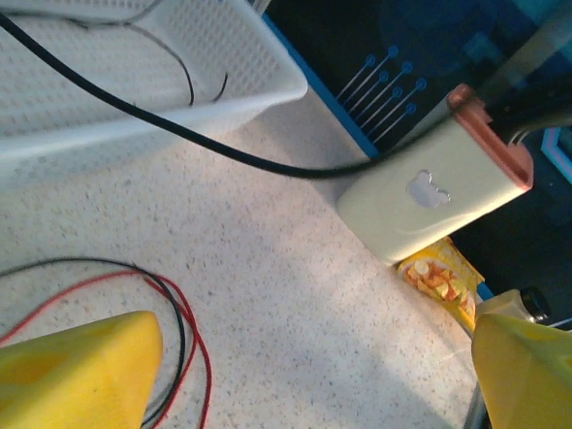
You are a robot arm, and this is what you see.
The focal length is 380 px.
fingertip distance (the yellow snack packet located at [441, 278]) = 17.7 inches.
the white basket located at [243, 50] height off gripper centerline, wrist view = Up by 0.8 inches.
the white basket located at [243, 50] observed depth = 18.0 inches.
